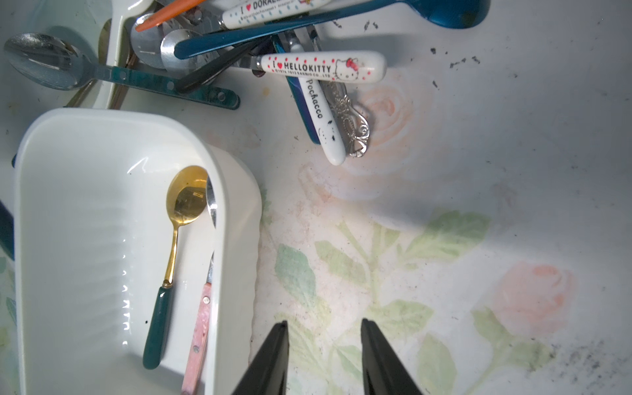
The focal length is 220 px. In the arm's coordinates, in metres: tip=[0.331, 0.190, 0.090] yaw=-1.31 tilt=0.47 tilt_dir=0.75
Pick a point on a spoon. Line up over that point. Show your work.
Spoon: at (187, 188)
Spot straight below the gripper: (341, 266)
Gap right in the picture ≈ -0.130 m
Gap up in the picture ≈ 0.055 m
Picture right, in the arm's axes = (cos(yaw), sin(yaw)) = (cos(-1.31), sin(-1.31)) = (0.258, -0.966)
Picture up, in the arm's axes = (-sin(yaw), cos(yaw)) = (0.966, 0.258)
Move = gap right × picture right + gap up × picture up = -0.130 × (0.258, -0.966) + 0.055 × (0.966, 0.258) = (0.020, 0.140) m
Goal = tip + move = (0.331, 0.190) + (0.020, 0.140) = (0.351, 0.330) m
Length of the move = √(0.020² + 0.140²) = 0.141 m
Lined up before the move (within 0.02 m)? 0.141 ≥ 0.02, so no
